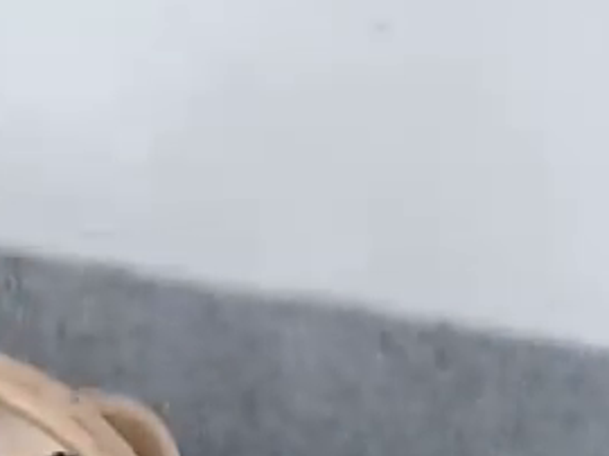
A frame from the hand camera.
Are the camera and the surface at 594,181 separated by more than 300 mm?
yes
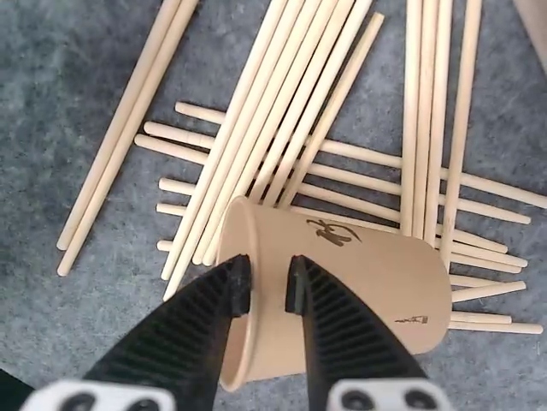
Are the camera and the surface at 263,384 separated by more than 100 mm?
yes
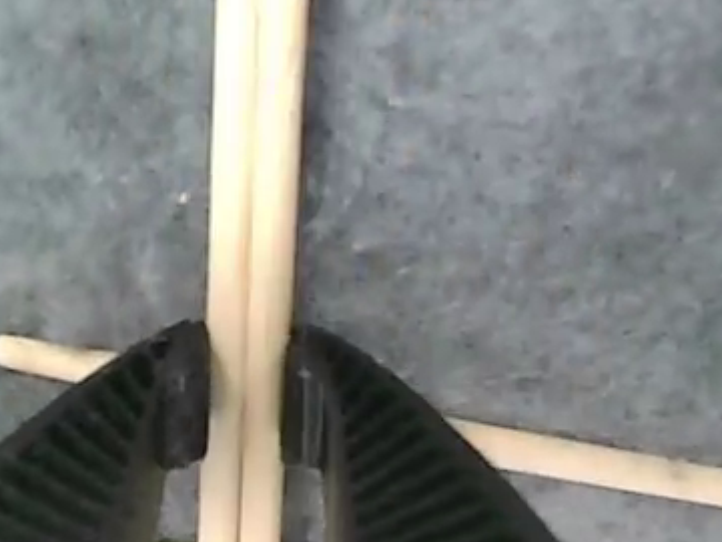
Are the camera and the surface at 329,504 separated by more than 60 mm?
yes
